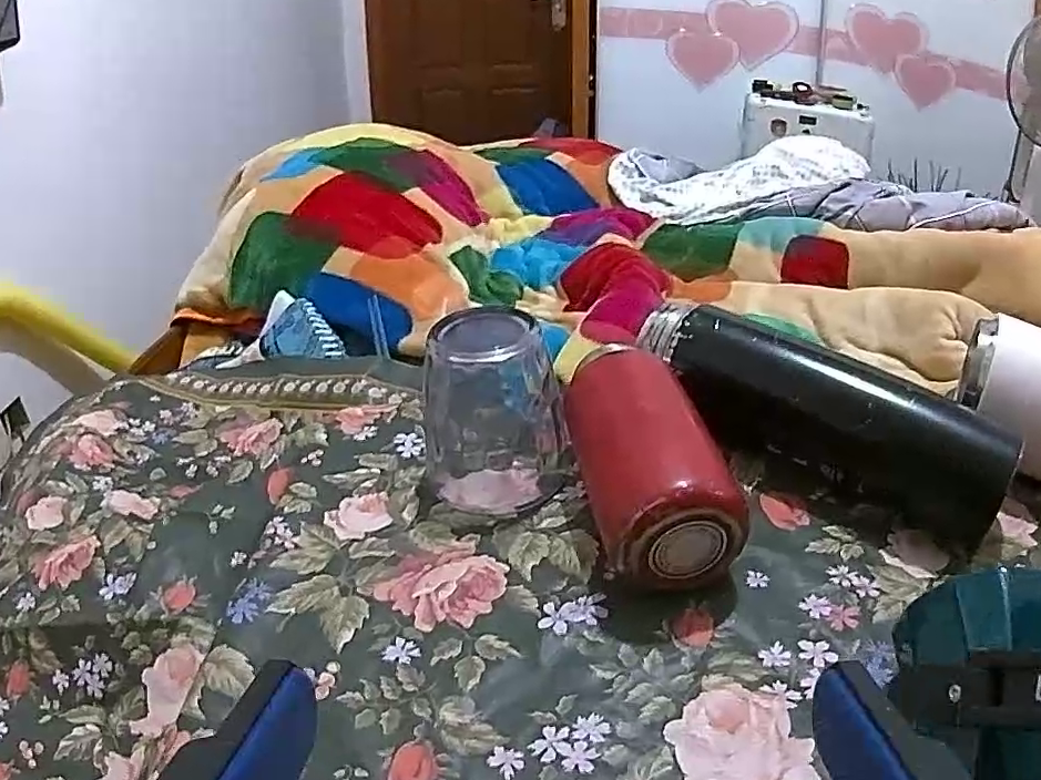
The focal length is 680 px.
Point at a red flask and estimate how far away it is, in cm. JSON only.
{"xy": [671, 509], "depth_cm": 25.3}
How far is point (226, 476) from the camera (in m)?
0.370
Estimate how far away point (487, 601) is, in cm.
28.9
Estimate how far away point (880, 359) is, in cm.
63.5
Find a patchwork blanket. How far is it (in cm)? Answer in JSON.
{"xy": [399, 229], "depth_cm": 70.8}
